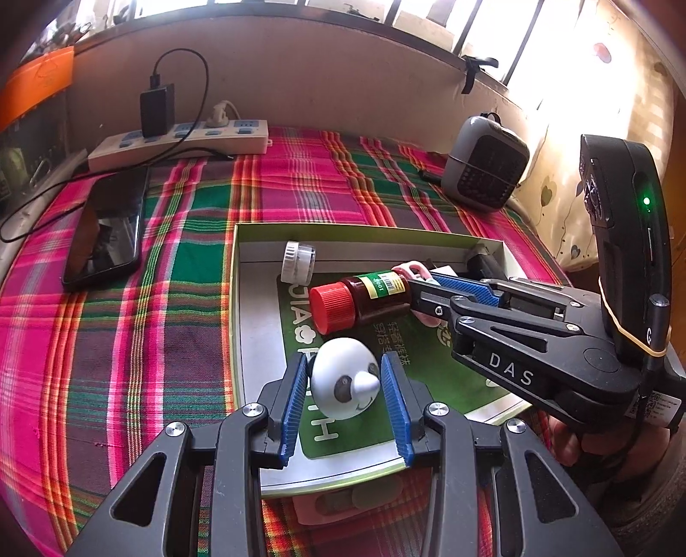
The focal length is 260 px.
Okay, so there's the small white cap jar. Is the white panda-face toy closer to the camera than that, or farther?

closer

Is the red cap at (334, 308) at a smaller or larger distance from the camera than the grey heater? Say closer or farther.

closer

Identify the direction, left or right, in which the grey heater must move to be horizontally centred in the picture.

left

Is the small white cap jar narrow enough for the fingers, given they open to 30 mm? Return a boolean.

true

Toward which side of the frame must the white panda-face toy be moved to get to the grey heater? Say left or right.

right

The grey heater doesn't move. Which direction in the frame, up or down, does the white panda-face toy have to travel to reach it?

up

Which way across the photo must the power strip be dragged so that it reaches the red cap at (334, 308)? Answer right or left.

right

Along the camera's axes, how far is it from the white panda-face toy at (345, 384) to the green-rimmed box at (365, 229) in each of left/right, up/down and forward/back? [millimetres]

right: 14 mm; up: 81 mm; forward: 74 mm

